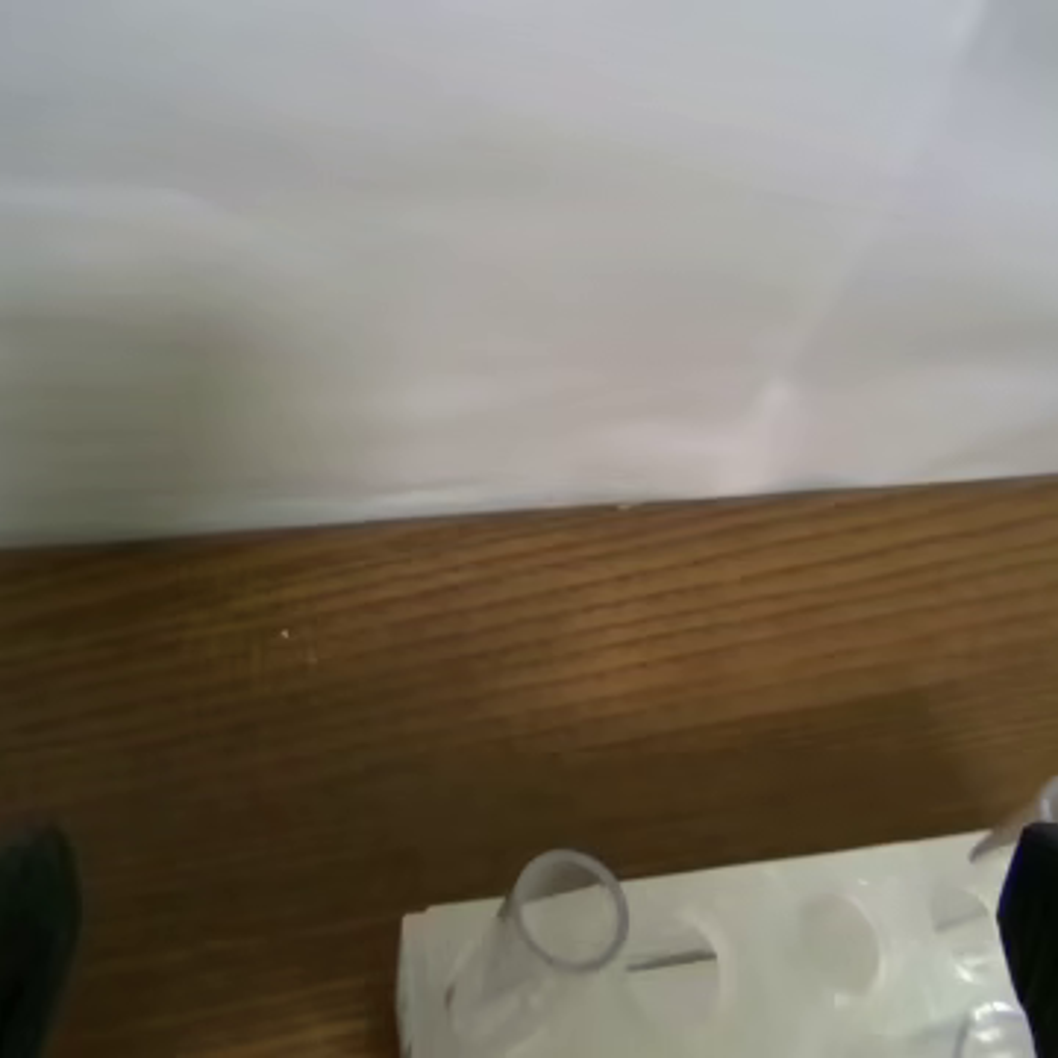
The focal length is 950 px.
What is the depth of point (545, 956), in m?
0.16
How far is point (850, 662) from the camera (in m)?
0.31
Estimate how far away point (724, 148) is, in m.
0.21
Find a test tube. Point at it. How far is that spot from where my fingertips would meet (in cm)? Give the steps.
Where the fingertips would meet: at (535, 883), depth ≈ 9.7 cm
Test tube: at (556, 936), depth ≈ 16.2 cm
Forward = object depth - fingertip depth = 16.2 - 9.7 = 6.5 cm
Right of the fingertips ≈ 0.4 cm
Down from the fingertips ≈ 3.3 cm
Distance = sqrt(forward^2 + right^2 + down^2) = sqrt(6.5^2 + 0.4^2 + 3.3^2) = 7.3 cm
